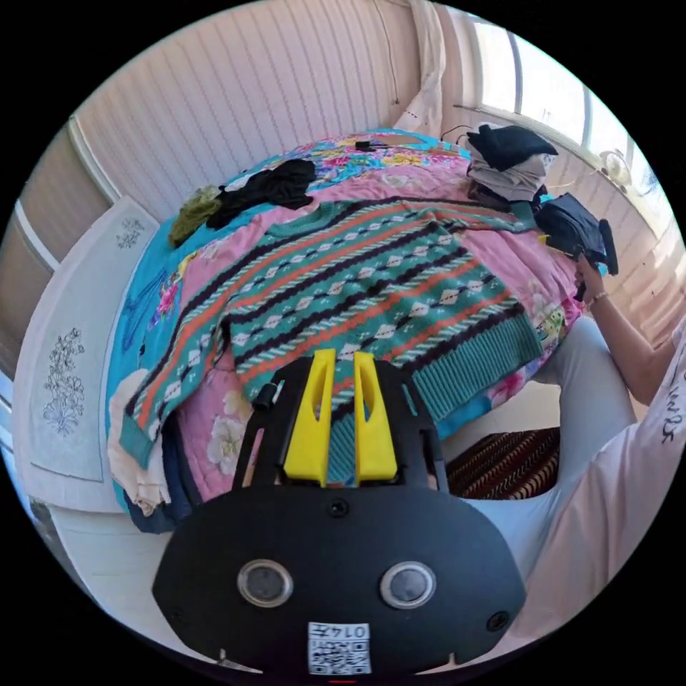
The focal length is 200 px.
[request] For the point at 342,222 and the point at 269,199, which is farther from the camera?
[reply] The point at 269,199
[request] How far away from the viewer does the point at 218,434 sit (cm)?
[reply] 32.9 centimetres
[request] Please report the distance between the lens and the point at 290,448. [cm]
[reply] 6.7 centimetres
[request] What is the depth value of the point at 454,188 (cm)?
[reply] 52.8 centimetres
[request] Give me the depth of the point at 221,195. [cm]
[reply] 79.5 centimetres
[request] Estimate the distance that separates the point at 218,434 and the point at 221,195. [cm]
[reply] 122.6 centimetres
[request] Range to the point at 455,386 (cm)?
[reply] 30.3 centimetres
